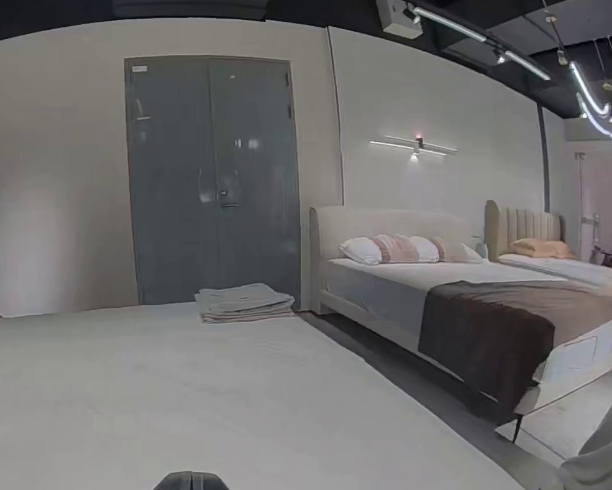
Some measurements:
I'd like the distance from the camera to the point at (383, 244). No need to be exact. 9 feet.
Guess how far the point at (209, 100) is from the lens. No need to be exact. 9 feet.
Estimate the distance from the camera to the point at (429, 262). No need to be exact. 10 feet.
